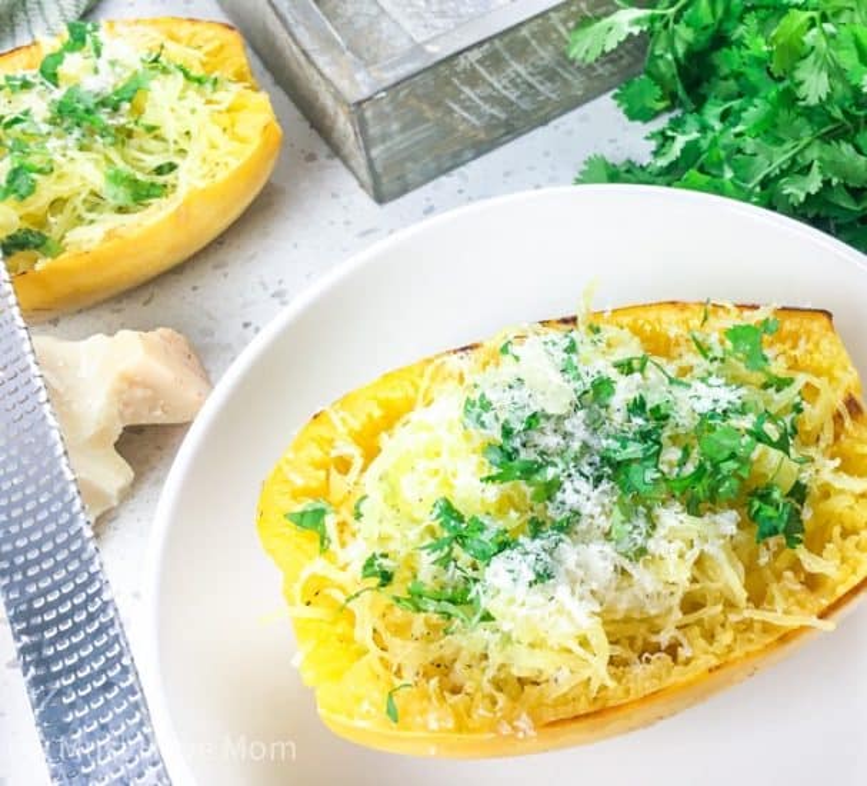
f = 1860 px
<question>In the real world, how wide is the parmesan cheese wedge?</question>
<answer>~6.1 cm.</answer>
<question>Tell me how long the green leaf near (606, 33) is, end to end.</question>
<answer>~3.6 cm.</answer>
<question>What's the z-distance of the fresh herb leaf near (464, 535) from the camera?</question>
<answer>~54.7 cm.</answer>
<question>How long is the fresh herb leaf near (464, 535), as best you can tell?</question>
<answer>~2.3 cm.</answer>
